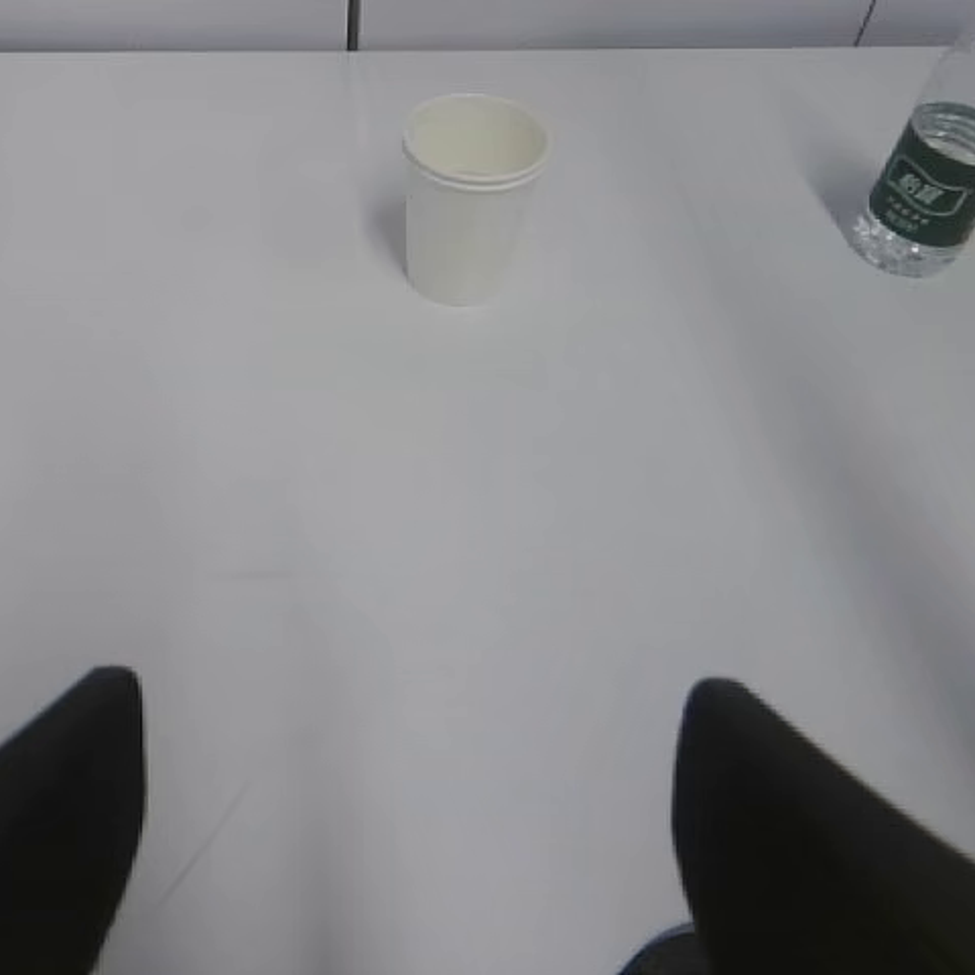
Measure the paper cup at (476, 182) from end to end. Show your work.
Real size ≈ 10.2 cm
Edges: (476, 94), (476, 303)
Size in the image = 303 − 94 = 209 px
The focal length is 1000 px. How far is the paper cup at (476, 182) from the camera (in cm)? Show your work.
Distance = focal length × real size / size in the image = 1000 × 10.2 / 209 = 48.8 cm
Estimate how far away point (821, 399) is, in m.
0.495
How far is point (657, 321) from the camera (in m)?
0.523
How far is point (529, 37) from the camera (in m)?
0.715
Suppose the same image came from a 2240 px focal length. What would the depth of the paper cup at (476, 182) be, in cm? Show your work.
Distance = focal length × real size / size in the image = 2240 × 10.2 / 209 = 109.3 cm
